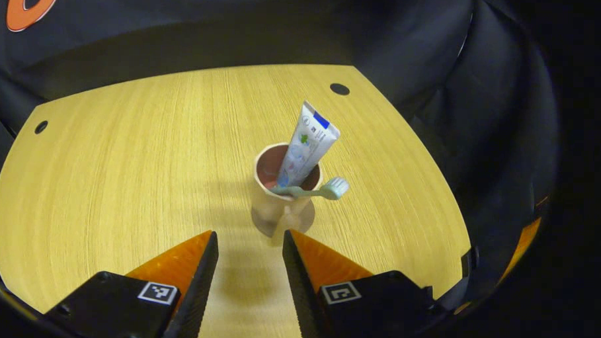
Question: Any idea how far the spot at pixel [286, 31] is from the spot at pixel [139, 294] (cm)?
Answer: The distance is about 45.1 cm.

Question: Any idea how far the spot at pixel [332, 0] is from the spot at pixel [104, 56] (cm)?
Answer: The distance is about 46.3 cm.

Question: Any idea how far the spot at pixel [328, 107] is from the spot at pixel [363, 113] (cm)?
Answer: The distance is about 7.5 cm.

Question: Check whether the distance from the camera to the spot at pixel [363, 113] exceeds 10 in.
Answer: Yes

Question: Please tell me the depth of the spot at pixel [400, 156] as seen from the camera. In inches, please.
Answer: 13.8 in from the camera.

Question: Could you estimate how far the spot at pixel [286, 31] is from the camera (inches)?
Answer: Roughly 12.8 in from the viewpoint.

